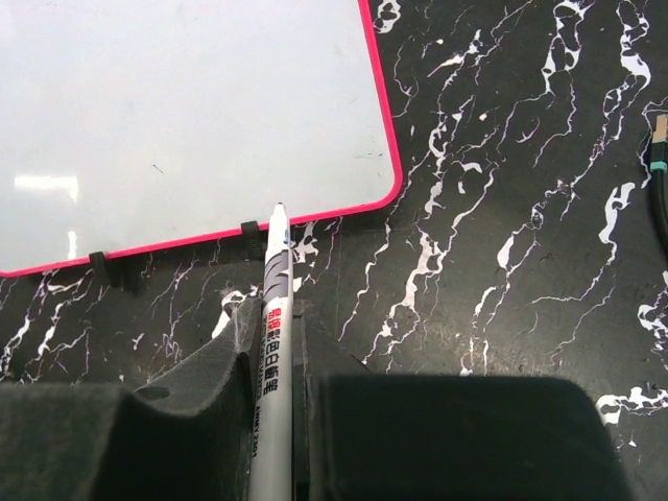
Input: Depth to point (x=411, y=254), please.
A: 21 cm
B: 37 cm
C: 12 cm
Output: B
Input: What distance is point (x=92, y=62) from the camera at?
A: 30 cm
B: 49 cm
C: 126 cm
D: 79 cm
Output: A
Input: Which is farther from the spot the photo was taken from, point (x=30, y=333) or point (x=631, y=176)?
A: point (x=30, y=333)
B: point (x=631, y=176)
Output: A
